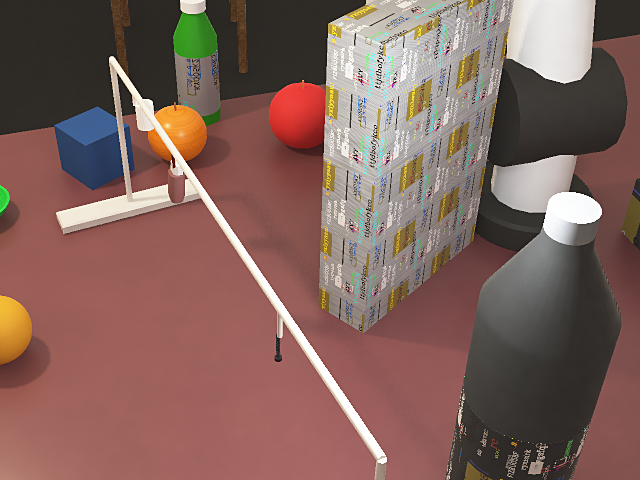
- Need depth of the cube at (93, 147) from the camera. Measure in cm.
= 101
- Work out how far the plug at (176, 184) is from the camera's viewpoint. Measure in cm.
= 80
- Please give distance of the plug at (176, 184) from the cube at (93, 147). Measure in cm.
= 26
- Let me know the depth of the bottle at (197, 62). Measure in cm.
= 110
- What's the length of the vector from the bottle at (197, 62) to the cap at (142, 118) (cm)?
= 26
